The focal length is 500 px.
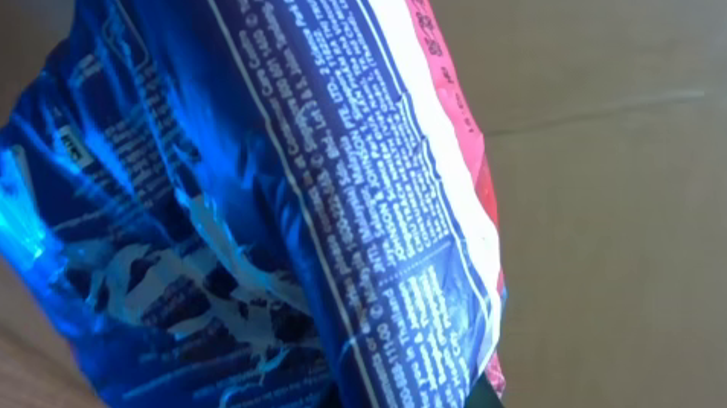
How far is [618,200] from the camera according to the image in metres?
0.269

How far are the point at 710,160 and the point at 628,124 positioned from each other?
0.208ft

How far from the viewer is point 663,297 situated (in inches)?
13.09

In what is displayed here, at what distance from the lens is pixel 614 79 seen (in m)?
0.216

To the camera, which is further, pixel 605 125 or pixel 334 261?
pixel 605 125

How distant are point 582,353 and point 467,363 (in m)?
0.354

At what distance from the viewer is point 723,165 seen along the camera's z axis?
0.256 meters

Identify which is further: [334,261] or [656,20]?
[656,20]

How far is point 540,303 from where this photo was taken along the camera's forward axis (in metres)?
0.330

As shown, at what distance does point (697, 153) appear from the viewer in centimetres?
24.9

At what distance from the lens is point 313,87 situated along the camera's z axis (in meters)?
0.062

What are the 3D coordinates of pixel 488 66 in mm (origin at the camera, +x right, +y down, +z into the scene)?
(55, -60, 210)

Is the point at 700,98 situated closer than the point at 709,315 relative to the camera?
Yes

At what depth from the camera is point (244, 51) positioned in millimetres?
62

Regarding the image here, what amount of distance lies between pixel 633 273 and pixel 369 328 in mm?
309

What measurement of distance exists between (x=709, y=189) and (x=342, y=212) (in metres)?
0.290

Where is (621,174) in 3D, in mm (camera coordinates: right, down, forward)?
(140, -16, 256)

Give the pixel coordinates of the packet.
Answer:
[276,183]
